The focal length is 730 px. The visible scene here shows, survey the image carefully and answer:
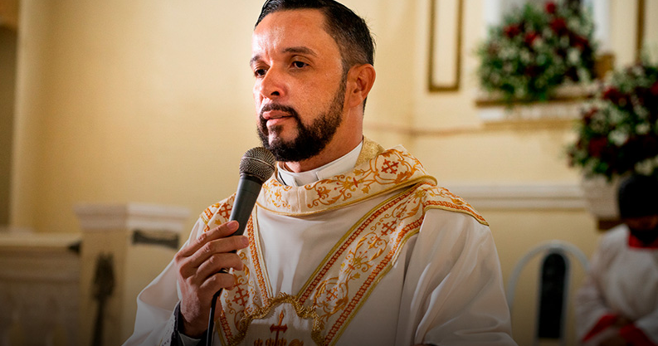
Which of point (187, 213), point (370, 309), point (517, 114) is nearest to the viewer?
point (370, 309)

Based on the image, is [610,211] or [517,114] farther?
[517,114]

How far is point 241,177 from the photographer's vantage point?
5.25 feet

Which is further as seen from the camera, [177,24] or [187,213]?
[177,24]

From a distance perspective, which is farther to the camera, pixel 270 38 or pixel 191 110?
pixel 191 110

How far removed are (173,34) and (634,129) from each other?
3251 millimetres

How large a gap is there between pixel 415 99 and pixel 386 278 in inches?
151

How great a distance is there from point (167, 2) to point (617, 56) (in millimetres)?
3219

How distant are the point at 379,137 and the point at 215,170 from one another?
3.80ft

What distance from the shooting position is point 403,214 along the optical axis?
5.90 ft

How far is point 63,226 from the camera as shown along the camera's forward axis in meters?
5.88

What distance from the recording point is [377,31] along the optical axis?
501 centimetres

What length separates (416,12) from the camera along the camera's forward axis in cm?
546

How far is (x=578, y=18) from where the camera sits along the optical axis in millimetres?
4968

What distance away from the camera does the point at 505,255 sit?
490cm

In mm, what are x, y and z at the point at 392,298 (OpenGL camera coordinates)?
(146, -289, -1695)

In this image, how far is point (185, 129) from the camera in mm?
5326

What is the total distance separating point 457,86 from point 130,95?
2.46 meters

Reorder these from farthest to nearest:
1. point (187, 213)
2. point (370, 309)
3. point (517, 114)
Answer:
point (517, 114), point (187, 213), point (370, 309)

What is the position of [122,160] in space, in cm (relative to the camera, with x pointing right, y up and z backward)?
(-157, 9, -555)

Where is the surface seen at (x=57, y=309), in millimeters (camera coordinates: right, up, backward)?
(-1413, -713, -3782)

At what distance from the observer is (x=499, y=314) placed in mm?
1551

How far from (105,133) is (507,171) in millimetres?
3024
